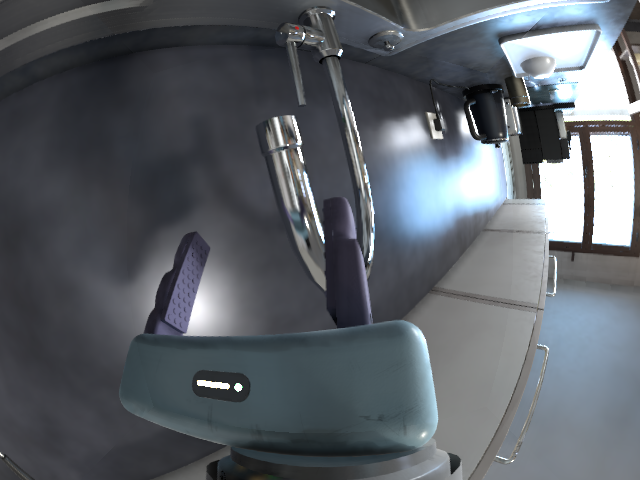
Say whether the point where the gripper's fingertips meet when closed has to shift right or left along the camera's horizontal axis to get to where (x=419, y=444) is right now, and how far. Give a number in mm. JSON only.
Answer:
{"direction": "right", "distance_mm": 18}

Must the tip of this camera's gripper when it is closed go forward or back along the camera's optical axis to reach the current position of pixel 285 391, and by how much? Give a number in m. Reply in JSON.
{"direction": "back", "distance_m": 0.069}

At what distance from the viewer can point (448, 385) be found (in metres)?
0.340

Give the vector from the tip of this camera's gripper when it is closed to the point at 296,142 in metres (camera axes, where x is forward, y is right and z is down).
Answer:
(0.009, -0.016, -0.040)

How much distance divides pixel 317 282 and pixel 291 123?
10.1cm

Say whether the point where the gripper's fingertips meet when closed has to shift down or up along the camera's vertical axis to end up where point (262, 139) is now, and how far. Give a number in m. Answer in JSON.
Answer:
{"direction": "up", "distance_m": 0.042}

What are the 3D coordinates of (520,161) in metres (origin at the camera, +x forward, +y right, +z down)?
(1.756, 1.956, -0.766)

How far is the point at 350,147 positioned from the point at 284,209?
194 millimetres

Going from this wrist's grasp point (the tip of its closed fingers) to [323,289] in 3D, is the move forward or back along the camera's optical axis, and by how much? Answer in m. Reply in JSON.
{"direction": "forward", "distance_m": 0.053}

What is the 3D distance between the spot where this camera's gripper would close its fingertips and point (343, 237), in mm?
28

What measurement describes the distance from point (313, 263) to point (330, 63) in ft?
0.882

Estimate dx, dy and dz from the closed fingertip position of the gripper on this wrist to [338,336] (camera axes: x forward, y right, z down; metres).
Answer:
(-0.062, 0.002, 0.037)

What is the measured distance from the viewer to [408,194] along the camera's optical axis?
560 mm

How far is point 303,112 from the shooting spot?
366 mm

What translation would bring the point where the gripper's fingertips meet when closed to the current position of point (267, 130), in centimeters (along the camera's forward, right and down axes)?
(0.4, -3.1, -4.6)

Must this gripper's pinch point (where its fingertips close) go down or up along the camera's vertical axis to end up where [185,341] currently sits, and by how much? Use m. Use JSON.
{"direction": "down", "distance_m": 0.045}

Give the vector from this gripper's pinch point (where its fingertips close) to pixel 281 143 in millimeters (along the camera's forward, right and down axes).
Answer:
(6, -23, -38)

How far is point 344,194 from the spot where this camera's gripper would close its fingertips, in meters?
0.321

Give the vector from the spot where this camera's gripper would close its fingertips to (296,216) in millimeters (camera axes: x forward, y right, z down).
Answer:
(18, -16, 0)

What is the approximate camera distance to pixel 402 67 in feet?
1.614
